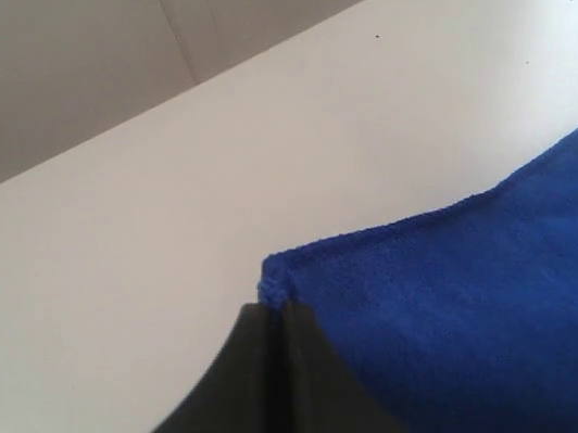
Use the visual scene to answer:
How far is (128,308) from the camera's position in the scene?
28.2 centimetres

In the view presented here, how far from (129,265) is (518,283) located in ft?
0.65

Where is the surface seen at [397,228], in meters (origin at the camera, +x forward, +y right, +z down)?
(0.274, 0.055, 0.006)

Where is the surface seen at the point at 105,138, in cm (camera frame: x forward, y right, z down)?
(36.2, -12.6, -5.4)

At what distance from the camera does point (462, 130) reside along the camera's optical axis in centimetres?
30.3

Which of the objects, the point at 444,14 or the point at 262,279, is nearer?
the point at 262,279

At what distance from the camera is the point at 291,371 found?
0.09 m

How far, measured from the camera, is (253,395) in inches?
3.17

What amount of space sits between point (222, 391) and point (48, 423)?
8.49 inches

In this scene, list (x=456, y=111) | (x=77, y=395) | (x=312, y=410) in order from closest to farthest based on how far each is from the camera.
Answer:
(x=312, y=410) → (x=77, y=395) → (x=456, y=111)

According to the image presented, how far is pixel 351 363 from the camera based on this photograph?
0.24 m

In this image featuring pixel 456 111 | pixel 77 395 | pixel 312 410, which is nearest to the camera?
pixel 312 410

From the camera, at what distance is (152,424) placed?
24.3cm

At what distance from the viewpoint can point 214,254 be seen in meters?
0.29

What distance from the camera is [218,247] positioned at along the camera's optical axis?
0.961 feet

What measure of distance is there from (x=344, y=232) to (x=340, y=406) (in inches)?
8.14

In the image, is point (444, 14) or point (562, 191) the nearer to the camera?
point (562, 191)

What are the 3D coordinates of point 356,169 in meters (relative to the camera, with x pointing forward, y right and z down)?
(0.305, 0.038, -0.027)

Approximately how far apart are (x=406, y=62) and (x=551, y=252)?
0.501 ft

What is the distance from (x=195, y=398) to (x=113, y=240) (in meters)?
0.25

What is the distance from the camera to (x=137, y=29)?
463mm

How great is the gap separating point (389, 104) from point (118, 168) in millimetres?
176

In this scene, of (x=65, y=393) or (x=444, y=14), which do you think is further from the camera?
(x=444, y=14)
